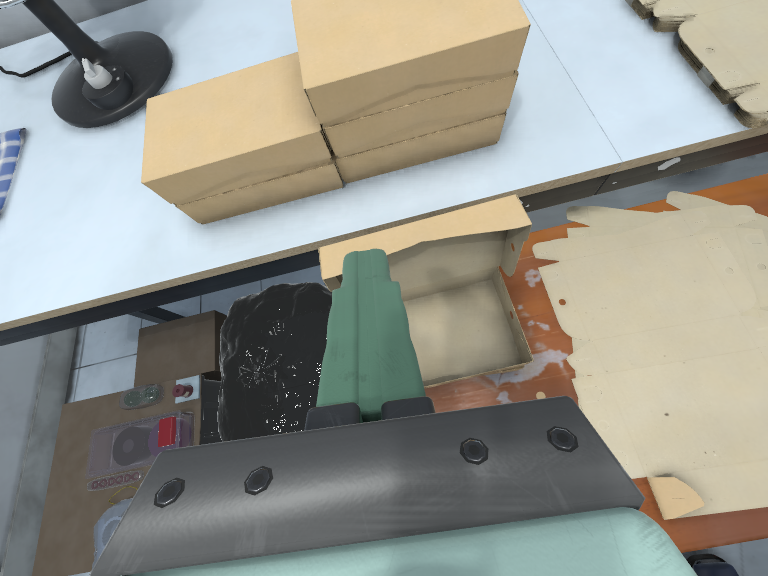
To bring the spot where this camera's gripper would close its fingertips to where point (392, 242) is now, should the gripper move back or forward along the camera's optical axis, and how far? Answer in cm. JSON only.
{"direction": "forward", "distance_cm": 12.2}

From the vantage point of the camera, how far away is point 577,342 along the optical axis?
16.97 inches

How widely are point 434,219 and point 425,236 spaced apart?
0.068 ft

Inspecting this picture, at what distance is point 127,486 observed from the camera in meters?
0.790

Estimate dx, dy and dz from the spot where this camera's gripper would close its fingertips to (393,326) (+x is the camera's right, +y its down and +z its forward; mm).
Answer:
(12, 25, -64)

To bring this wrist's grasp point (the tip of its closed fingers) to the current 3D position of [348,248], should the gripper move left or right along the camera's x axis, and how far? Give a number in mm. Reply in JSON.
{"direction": "left", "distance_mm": 24}

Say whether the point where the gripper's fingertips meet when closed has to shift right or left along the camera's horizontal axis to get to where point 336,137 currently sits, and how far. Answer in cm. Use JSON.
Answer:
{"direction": "left", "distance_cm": 3.9}

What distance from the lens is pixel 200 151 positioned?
32.2cm

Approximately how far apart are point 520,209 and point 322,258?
18.2 cm

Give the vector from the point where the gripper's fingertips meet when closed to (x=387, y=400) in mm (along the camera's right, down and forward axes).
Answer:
(10, 40, -90)

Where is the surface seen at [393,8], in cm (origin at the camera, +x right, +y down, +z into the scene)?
(0.8, -24.7, 28.3)

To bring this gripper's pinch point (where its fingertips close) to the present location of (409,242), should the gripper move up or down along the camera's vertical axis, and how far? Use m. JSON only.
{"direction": "up", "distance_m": 0.029}

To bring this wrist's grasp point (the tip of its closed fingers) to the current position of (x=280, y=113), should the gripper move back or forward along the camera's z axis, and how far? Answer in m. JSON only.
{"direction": "forward", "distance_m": 0.155}

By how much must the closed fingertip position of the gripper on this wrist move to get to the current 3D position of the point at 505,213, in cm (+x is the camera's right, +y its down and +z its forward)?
(11.6, -5.4, 11.4)

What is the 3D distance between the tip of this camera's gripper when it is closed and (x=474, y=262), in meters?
0.239

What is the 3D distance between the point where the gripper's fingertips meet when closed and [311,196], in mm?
258

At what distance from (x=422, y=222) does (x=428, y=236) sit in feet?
0.057

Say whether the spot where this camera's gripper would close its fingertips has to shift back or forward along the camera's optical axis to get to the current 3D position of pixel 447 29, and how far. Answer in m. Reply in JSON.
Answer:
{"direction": "forward", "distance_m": 0.098}

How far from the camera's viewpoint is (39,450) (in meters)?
1.079

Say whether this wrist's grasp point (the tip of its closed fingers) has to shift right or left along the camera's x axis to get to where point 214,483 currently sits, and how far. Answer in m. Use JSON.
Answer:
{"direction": "left", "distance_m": 0.020}
